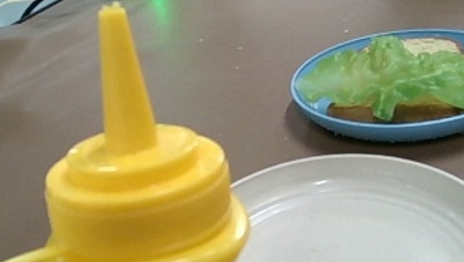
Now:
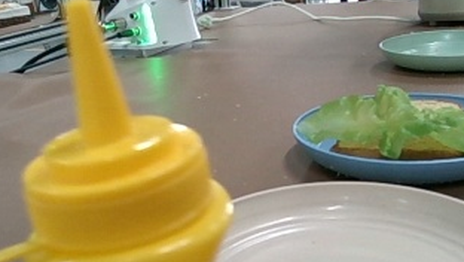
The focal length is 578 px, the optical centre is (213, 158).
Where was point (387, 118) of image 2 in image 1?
[381, 73]
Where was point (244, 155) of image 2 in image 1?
[247, 113]
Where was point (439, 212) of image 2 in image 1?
[426, 183]
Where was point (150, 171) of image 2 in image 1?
moved
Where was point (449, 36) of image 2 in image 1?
out of view
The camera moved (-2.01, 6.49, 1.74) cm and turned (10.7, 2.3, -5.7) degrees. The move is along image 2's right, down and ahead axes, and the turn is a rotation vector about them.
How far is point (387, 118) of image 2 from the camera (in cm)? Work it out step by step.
Match in image 1: (381, 73)
Lens distortion: small
Corrected for the turn = (381, 73) rotated by (-10.7, -2.3, 5.7) degrees = (357, 197)
Shift in y = 197 − 118 = 79 px
Pixels from centre = 197 − 158 = 39 px
Depth = (focal length × move down − pixels from centre × move ahead) ÷ shift = (578 × 6.49 − 39 × 1.74) ÷ 79 = (3751.22 − 67.86) ÷ 79 = 3683.36 ÷ 79 = 46.6 cm
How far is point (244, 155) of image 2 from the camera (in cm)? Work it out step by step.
Match in image 1: (247, 113)
Lens distortion: small
Corrected for the turn = (247, 113) rotated by (-10.7, -2.3, 5.7) degrees = (223, 224)
Shift in y = 224 − 155 = 69 px
Pixels from centre = 224 − 158 = 66 px
Depth = (focal length × move down − pixels from centre × move ahead) ÷ shift = (578 × 6.49 − 66 × 1.74) ÷ 69 = (3751.22 − 114.84) ÷ 69 = 3636.38 ÷ 69 = 52.7 cm
